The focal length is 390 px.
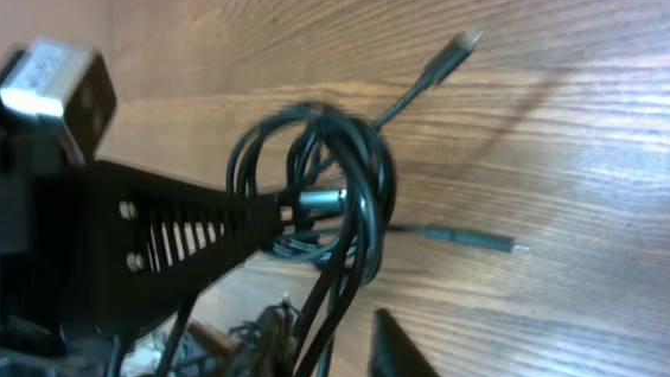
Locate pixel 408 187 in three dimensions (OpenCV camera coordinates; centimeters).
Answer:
(6.5, -0.1, 33.9)

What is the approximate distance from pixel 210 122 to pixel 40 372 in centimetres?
47.8

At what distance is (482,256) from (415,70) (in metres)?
0.16

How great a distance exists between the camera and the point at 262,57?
476 millimetres

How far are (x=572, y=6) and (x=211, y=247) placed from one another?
0.872 ft

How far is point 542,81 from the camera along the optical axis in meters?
0.26

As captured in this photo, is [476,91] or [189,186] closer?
[189,186]

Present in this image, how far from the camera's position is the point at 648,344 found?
0.749ft

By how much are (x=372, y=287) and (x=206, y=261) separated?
24.3 cm

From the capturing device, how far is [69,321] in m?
0.12

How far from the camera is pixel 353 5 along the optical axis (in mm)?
372

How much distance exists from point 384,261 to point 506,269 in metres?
0.11

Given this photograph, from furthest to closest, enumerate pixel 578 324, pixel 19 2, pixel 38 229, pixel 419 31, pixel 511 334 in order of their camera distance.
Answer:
pixel 19 2
pixel 419 31
pixel 511 334
pixel 578 324
pixel 38 229

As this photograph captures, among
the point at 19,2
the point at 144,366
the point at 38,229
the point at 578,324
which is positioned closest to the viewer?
the point at 38,229

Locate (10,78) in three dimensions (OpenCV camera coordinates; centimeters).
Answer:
(-13.4, -4.5, 15.7)

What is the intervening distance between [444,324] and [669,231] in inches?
6.64

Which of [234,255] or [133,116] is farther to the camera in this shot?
[133,116]

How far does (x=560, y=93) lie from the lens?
254 mm

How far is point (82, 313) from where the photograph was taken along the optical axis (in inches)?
4.79

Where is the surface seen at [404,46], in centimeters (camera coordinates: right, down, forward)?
(6.1, -12.4, 33.5)

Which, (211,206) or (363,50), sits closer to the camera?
(211,206)

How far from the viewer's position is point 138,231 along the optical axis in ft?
0.48

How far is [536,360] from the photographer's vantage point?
0.27 meters
